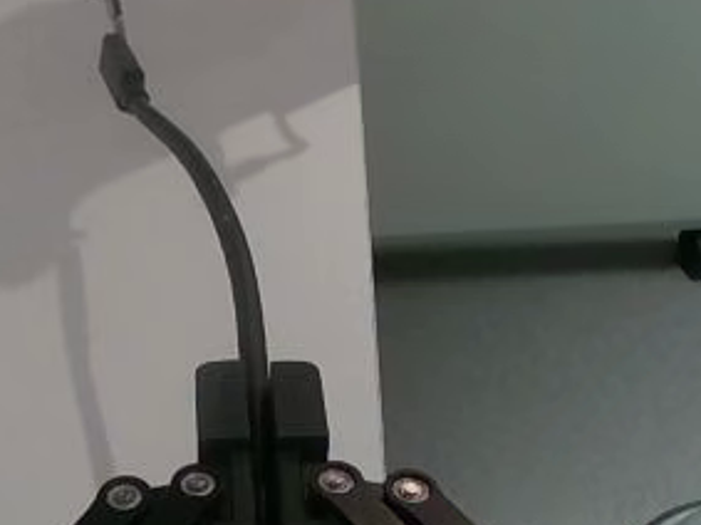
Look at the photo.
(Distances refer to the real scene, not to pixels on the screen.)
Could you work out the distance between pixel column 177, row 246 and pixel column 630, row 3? About 65.2 cm
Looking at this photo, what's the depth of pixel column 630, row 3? About 85.8 cm
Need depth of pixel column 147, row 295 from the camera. About 29.6 cm
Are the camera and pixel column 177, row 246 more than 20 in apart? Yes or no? No
